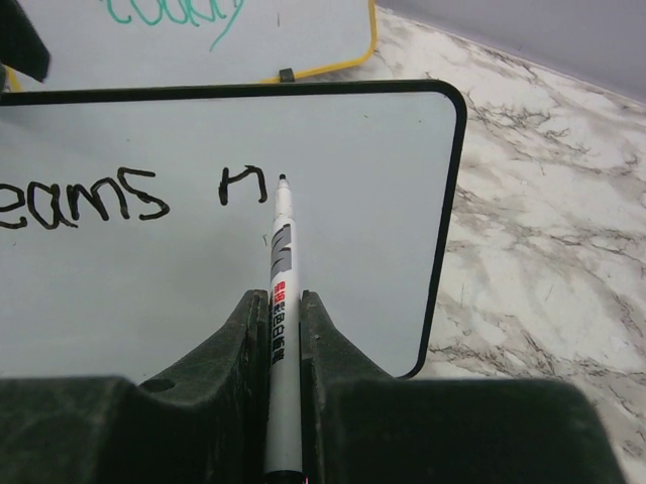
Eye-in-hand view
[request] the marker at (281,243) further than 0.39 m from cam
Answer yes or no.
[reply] no
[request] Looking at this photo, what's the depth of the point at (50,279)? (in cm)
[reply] approx. 23.4 cm
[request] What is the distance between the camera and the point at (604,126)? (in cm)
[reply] approx. 51.2 cm
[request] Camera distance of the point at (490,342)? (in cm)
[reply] approx. 37.5 cm
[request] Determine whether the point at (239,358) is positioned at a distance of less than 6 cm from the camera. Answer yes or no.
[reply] no
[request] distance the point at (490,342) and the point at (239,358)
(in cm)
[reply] approx. 33.5 cm
